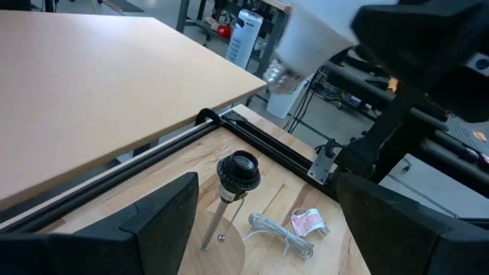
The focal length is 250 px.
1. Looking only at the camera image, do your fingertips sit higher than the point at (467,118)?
No.
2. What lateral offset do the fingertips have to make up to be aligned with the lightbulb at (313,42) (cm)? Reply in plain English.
3.0 cm to the right, roughly.
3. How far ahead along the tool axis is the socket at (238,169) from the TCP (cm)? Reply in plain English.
15.2 cm ahead.
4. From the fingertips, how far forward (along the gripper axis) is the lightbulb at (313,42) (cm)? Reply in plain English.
6.5 cm from the fingertips.
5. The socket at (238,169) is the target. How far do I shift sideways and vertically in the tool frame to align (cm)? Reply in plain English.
It's 2.0 cm to the left and 7.1 cm down in the gripper's frame.
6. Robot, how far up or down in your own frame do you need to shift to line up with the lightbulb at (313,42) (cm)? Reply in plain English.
Move 6.0 cm up.
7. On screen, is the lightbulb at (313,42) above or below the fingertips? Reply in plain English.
In the shot, the lightbulb at (313,42) is above the fingertips.
